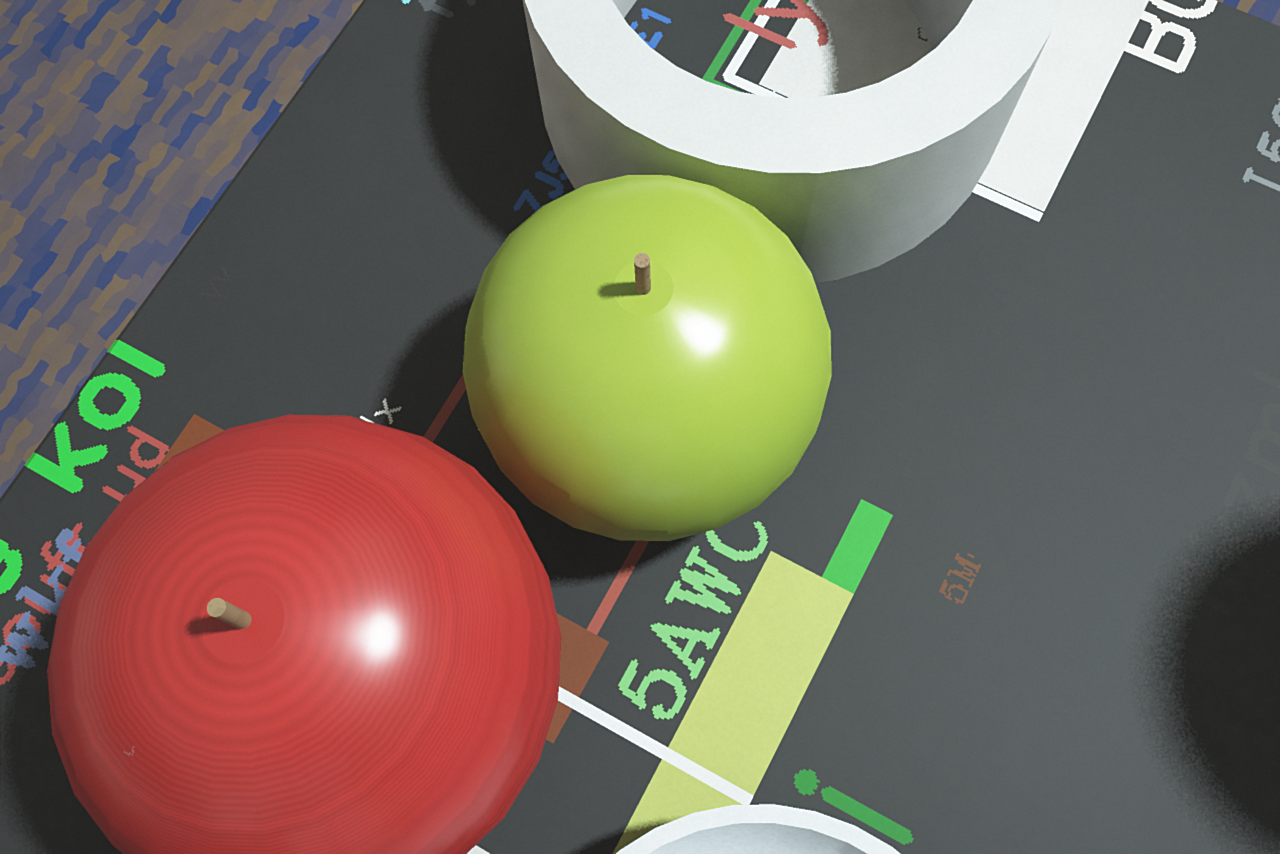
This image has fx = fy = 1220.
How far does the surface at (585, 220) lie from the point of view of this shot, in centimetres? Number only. 20.5
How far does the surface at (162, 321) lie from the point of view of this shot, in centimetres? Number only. 26.6
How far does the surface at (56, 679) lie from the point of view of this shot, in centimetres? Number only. 18.0
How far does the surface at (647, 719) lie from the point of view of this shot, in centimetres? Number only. 23.7
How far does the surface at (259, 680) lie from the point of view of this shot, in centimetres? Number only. 16.7
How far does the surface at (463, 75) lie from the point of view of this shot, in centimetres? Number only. 28.4
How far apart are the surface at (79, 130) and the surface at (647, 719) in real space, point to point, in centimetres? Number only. 132.9
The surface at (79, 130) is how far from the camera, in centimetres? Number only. 134.6
